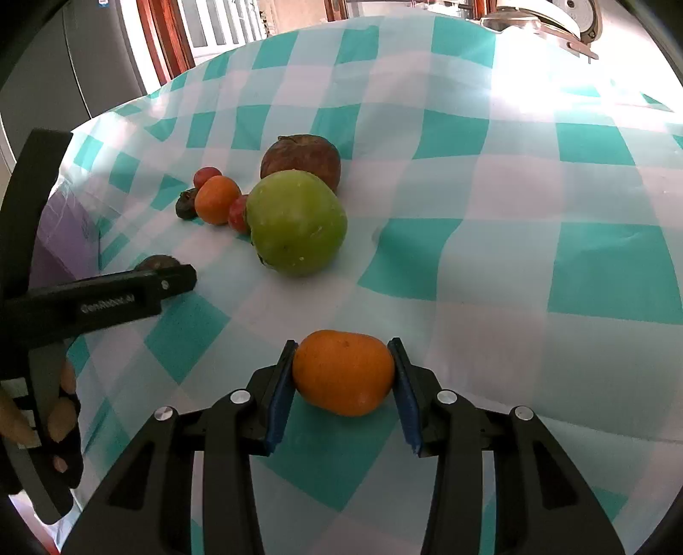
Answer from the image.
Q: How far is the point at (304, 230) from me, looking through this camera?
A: roughly 13.3 cm
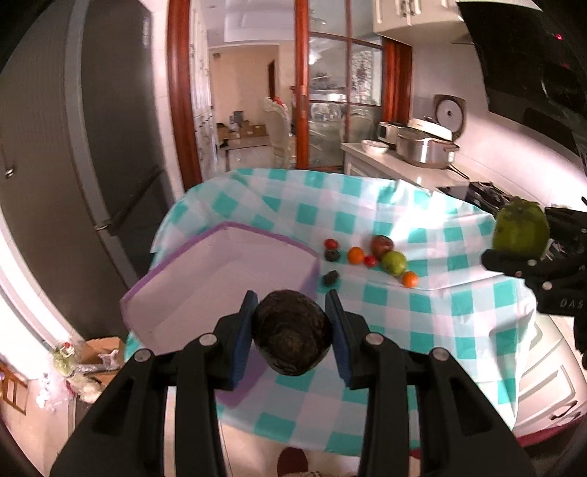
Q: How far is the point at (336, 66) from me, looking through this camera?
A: roughly 115.2 cm
